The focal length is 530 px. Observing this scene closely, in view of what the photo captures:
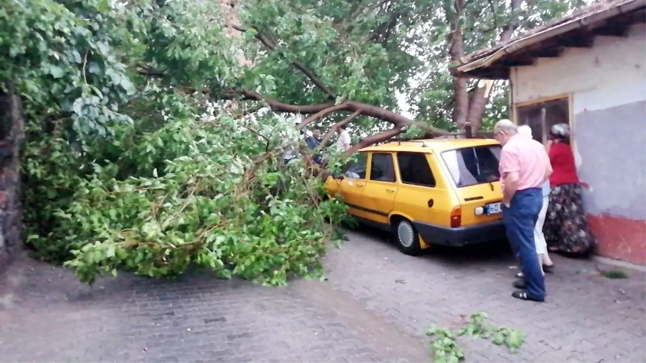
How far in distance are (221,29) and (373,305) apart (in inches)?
203

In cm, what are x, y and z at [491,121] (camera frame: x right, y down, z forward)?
(361, -129, 1141)

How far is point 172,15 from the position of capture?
781cm

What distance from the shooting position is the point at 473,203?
21.1ft

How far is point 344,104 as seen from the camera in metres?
10.5

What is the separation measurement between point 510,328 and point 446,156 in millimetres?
2657

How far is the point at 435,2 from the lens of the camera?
11.8m

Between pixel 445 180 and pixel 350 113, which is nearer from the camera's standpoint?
pixel 445 180

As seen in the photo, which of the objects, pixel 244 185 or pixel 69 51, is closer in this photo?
pixel 69 51

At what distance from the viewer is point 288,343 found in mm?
4637

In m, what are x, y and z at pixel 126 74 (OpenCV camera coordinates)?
(-2.77, -1.51, 7.50)

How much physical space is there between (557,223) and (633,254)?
3.13 ft

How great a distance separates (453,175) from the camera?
6645 mm

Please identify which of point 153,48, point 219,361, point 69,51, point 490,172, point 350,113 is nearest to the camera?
point 219,361

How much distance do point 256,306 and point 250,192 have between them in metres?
1.81

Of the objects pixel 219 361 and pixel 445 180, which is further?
pixel 445 180

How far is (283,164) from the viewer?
7809mm

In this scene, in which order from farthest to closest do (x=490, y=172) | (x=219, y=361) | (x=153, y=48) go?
(x=153, y=48) → (x=490, y=172) → (x=219, y=361)

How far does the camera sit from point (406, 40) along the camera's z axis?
491 inches

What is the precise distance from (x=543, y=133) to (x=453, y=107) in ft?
16.0

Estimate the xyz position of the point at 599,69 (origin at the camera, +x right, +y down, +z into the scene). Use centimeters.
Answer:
(343, -139, 659)

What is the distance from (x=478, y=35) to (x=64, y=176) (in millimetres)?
9509

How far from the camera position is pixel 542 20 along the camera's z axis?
11.8m
